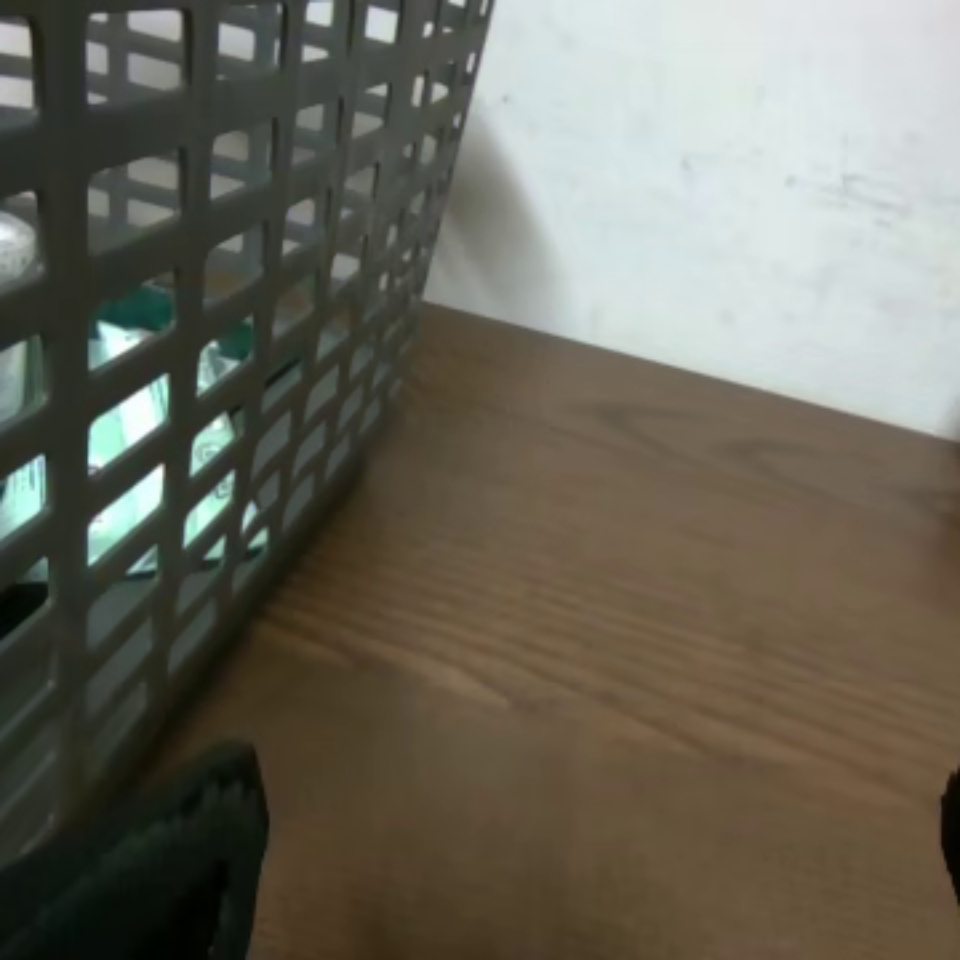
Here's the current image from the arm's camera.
### Measured only along the gripper's pointing direction, how far away from the fingertips is the basket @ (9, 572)? Say it as you would aloud.
five centimetres

### Find the left/right offset of the basket relative to the tips of the gripper. Say it as you would aloud.
ten centimetres left

